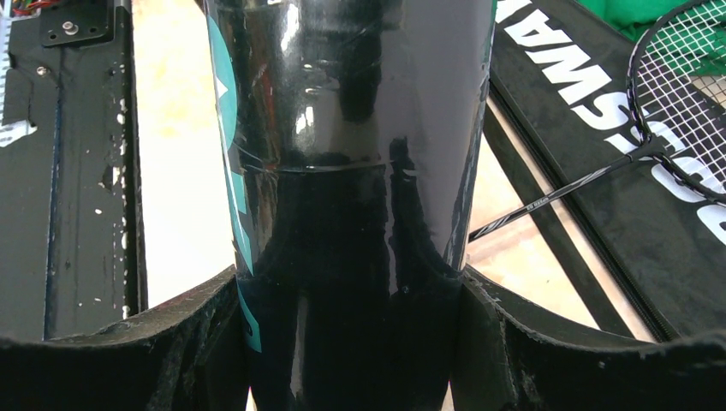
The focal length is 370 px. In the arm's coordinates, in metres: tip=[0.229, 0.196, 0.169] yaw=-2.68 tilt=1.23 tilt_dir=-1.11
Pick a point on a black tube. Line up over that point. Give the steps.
Black tube: pixel (351, 76)
Going straight down, the gripper lands at: (353, 259)
Offset right in the image: about 0.000 m
Offset up in the image: about 0.012 m
Image right, in the arm's axes = (cos(yaw), sin(yaw)) = (cos(-2.68), sin(-2.68)) = (-0.895, -0.445)
Image up, in the arm's axes = (-sin(yaw), cos(yaw)) = (0.445, -0.895)
Move = offset right * image right + offset up * image up = 0.000 * (-0.895, -0.445) + 0.012 * (0.445, -0.895) = (0.005, -0.011) m
Target = tip + move = (0.229, 0.196) + (0.005, -0.011) = (0.234, 0.185) m
Distance to move = sqrt(0.005^2 + (-0.011)^2) = 0.012 m
Already lined up (within 0.02 m)? 0.012 < 0.02, so yes
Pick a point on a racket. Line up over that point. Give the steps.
Racket: pixel (676, 68)
Going straight down, the gripper lands at: (353, 259)
Offset right in the image: about 0.296 m
Offset up in the image: about 0.206 m
Image right, in the arm's axes = (cos(yaw), sin(yaw)) = (cos(-2.68), sin(-2.68)) = (-0.895, -0.445)
Image up, in the arm's axes = (-sin(yaw), cos(yaw)) = (0.445, -0.895)
Move = offset right * image right + offset up * image up = 0.296 * (-0.895, -0.445) + 0.206 * (0.445, -0.895) = (-0.173, -0.316) m
Target = tip + move = (0.229, 0.196) + (-0.173, -0.316) = (0.056, -0.120) m
Distance to move = sqrt((-0.173)^2 + (-0.316)^2) = 0.360 m
Already lined up (within 0.02 m)? 0.360 >= 0.02, so no
